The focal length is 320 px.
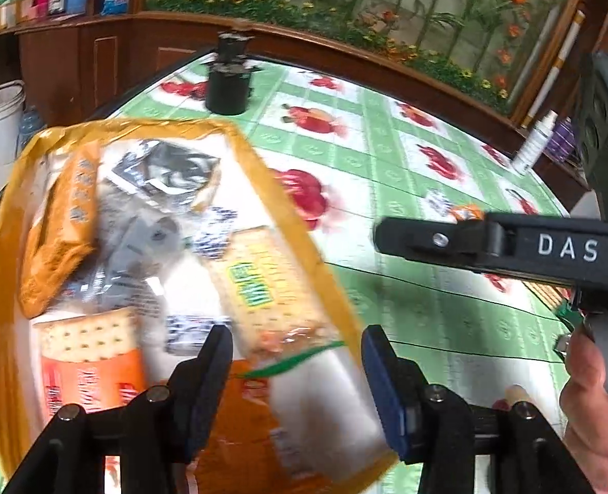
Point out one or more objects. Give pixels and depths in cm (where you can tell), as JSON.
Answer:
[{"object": "white bucket", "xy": [2, 121]}, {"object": "wooden cabinet", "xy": [59, 59], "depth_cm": 87.5}, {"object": "black pot", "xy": [228, 87], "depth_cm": 33.8}, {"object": "white bottle", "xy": [536, 144], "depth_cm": 54.3}, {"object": "yellow-rimmed tray", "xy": [0, 264]}]

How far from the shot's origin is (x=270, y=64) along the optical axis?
56.1 centimetres

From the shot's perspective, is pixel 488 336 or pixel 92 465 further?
pixel 488 336

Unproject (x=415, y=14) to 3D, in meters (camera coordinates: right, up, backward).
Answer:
(0.474, 0.978, -1.001)

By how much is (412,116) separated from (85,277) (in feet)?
2.010

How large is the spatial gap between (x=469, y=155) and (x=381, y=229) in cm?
50.5

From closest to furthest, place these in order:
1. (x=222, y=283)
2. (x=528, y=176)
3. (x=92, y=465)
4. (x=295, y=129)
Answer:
(x=92, y=465), (x=222, y=283), (x=295, y=129), (x=528, y=176)

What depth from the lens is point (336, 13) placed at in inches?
40.52

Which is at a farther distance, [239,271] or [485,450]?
[239,271]

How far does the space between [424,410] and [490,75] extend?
1600 millimetres

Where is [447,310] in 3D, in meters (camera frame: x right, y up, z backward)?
(0.121, -0.053, -0.243)

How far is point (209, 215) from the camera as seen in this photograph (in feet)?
0.623

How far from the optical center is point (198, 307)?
174 millimetres

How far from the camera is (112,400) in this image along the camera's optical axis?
0.358 feet

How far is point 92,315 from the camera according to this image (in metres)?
0.130

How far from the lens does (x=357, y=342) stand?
0.557 ft

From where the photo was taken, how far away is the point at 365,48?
3.614 ft

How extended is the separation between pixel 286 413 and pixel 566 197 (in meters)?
1.859
